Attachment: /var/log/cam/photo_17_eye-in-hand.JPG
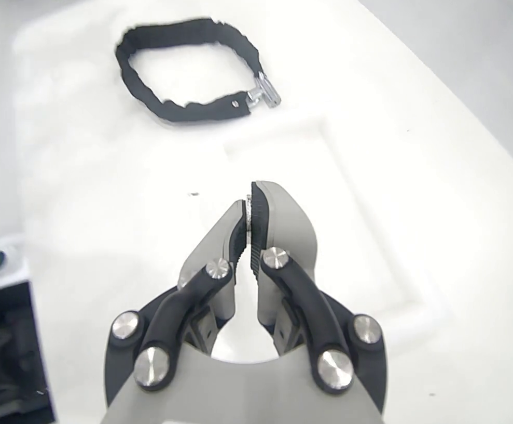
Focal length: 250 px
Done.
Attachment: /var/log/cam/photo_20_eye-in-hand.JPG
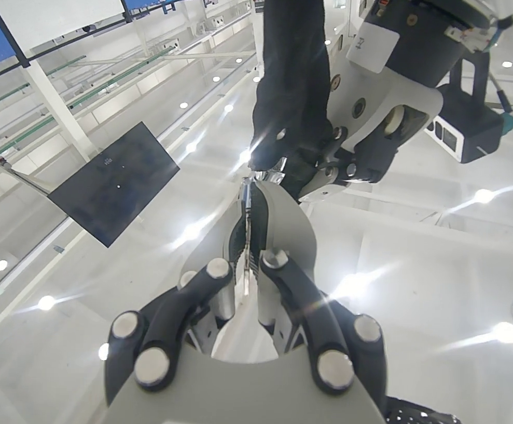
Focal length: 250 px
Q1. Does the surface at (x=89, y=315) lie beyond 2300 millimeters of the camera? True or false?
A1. true

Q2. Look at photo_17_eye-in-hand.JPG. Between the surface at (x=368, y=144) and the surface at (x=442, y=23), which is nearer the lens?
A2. surface at (x=368, y=144)

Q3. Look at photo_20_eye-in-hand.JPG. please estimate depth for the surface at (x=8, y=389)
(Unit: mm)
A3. 3281

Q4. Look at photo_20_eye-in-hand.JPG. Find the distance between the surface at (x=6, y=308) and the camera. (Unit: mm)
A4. 2905

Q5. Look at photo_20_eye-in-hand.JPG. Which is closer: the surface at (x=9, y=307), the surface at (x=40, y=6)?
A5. surface at (x=40, y=6)

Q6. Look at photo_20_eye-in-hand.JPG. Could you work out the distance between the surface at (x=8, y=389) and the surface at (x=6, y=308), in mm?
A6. 1570

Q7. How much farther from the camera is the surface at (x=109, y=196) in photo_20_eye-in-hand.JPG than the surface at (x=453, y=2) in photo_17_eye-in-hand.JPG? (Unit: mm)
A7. 1418

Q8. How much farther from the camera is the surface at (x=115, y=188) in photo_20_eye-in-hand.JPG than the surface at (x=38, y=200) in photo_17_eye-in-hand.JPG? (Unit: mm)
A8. 2487

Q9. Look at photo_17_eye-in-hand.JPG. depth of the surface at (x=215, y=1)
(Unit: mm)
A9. 406

